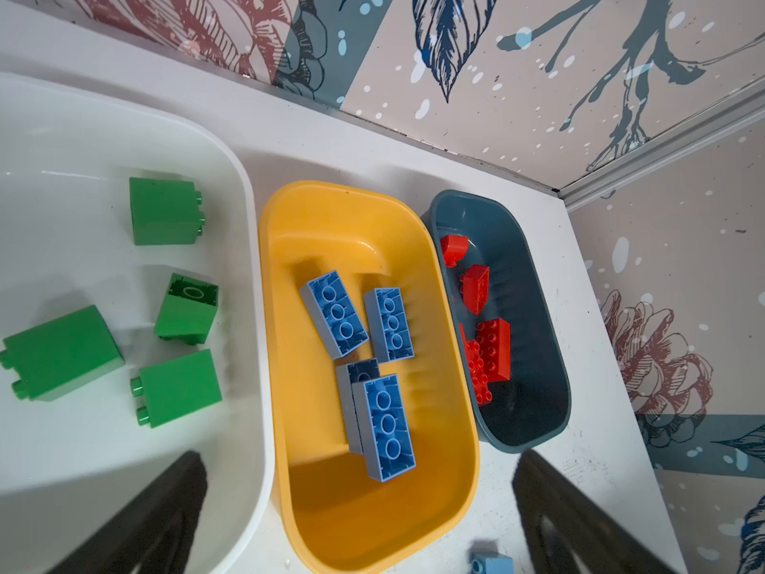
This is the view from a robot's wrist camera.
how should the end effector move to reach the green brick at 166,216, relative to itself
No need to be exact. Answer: Left by 5 inches, up by 1 inch, forward by 6 inches.
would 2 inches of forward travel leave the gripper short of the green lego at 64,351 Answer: Yes.
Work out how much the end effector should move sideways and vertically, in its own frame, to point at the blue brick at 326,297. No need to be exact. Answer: The alignment correction needed for the blue brick at 326,297 in the tool frame is 1 inch to the left and 2 inches down.
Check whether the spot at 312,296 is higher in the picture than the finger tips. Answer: Yes.
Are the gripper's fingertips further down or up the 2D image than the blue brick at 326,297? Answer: The gripper's fingertips are further down in the 2D image.
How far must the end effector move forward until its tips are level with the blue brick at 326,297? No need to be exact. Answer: 7 inches.
